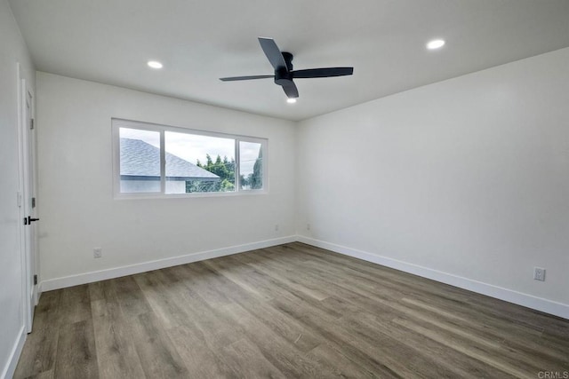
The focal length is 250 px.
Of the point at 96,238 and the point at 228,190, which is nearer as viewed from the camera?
the point at 96,238

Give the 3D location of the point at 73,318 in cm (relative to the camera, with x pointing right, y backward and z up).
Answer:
(-199, -236, -122)

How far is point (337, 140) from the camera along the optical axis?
4535mm

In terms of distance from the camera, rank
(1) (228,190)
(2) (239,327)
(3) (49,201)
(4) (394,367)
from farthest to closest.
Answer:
(1) (228,190) → (3) (49,201) → (2) (239,327) → (4) (394,367)

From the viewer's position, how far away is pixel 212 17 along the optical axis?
195 cm

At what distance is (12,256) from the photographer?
1.71 m

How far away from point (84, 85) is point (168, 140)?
1143 millimetres

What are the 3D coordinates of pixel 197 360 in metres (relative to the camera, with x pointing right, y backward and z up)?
(-0.63, -1.81, -1.24)

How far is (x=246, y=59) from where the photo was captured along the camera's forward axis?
2592 mm

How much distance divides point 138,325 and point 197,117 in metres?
2.98

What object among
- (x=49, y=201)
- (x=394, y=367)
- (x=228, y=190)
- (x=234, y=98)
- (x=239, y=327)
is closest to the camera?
(x=394, y=367)

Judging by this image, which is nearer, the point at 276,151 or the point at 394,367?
the point at 394,367

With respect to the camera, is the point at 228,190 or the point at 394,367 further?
the point at 228,190

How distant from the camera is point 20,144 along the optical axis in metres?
2.02

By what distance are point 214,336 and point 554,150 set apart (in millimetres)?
3630

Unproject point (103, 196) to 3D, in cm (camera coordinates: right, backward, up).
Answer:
(-235, -325, -9)

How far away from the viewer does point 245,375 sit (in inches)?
65.9

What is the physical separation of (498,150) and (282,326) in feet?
9.70

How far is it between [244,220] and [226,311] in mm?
2193

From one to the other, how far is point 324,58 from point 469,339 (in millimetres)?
2871

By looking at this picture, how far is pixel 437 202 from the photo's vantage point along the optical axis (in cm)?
327

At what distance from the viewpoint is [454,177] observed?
311 centimetres

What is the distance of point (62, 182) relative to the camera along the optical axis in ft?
9.82
